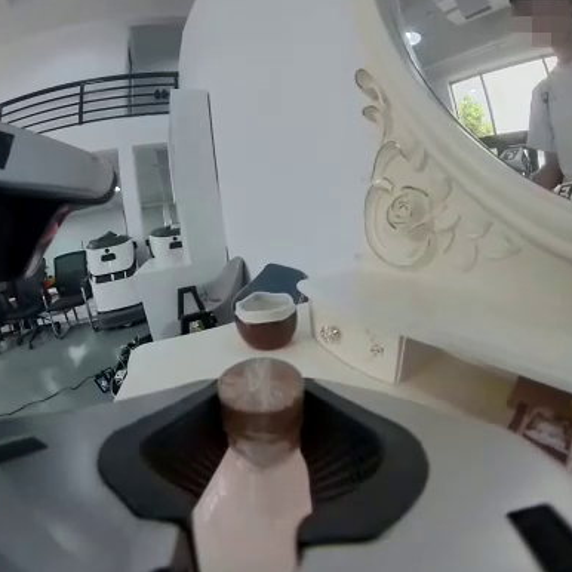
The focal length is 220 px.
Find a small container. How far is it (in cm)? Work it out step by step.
Location: (264, 319)
Edge pixels: (236, 320), (297, 320)
Size in pixels = 297 - 236 = 61 px
Physical size ≈ 8.9 cm
Depth = focal length * physical size / size in pixels = 220 * 8.9 / 61 = 32.1 cm
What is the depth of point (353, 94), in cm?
30.4
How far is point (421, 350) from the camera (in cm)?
21.2
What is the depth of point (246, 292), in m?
0.857
